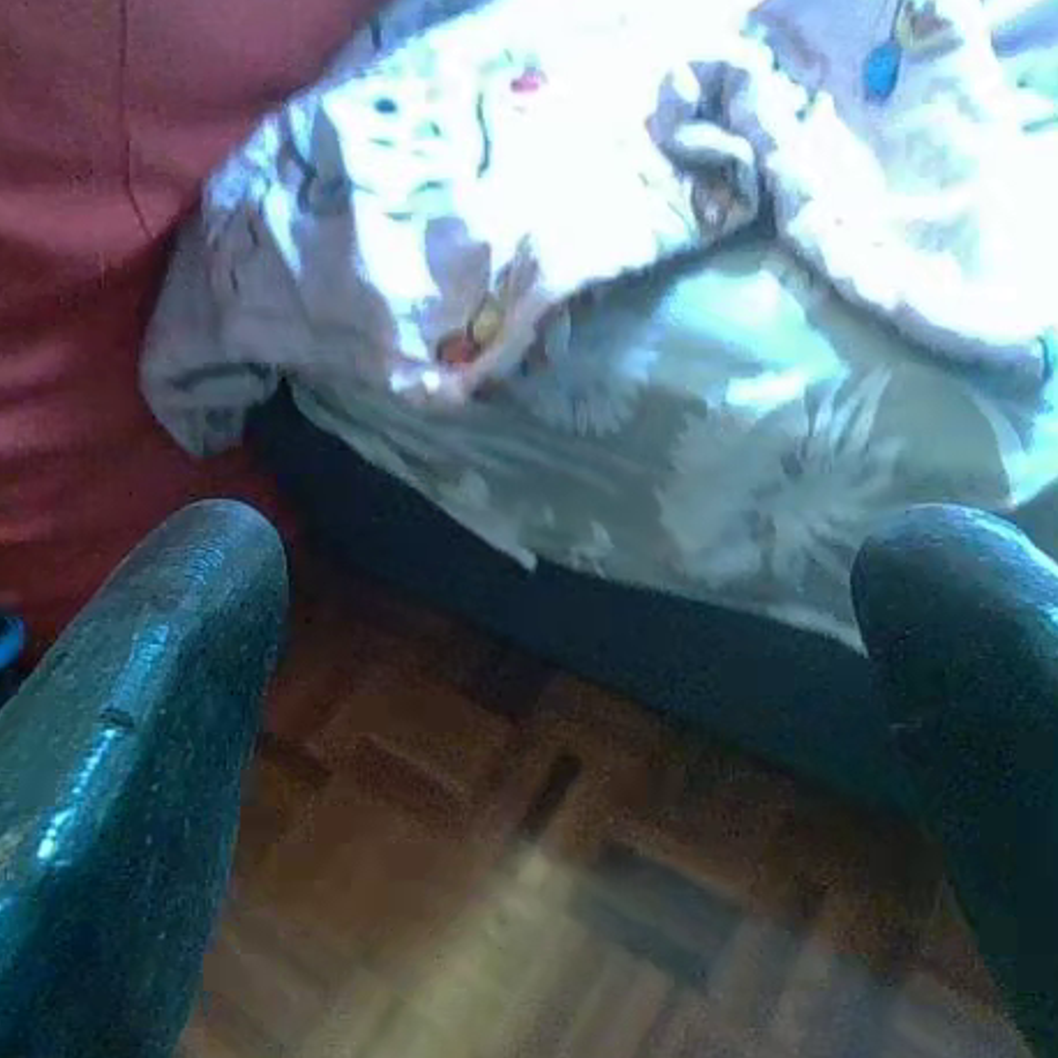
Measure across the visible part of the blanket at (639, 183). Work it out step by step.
Actual size ≈ 54.1 cm
Endpoints: (194, 220), (1016, 152)
Size in pixels = √((1016 − 194)² + (220 − 152)²) = 825 px
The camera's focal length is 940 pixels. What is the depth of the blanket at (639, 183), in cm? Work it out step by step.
Distance from the camera = focal length × actual size / size in pixels = 940 × 54.1 / 825 = 61.6 cm
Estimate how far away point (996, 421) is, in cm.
44.7
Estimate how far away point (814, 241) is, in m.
0.509
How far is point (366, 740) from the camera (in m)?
0.823
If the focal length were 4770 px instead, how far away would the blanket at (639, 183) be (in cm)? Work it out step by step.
Distance from the camera = focal length × actual size / size in pixels = 4770 × 54.1 / 825 = 312.8 cm
